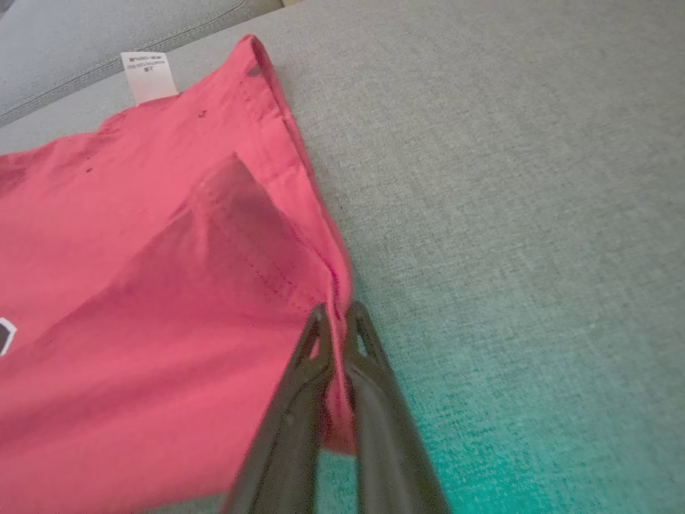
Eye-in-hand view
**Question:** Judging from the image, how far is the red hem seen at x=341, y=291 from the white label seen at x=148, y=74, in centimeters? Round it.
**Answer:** 20 centimeters

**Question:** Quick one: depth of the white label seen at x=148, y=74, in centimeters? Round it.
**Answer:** 22 centimeters

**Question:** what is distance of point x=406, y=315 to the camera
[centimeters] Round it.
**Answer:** 12 centimeters

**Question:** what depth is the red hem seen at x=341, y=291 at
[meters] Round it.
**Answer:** 0.11 meters

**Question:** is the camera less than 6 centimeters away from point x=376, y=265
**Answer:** No

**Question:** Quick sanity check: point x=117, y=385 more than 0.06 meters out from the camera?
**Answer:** Yes

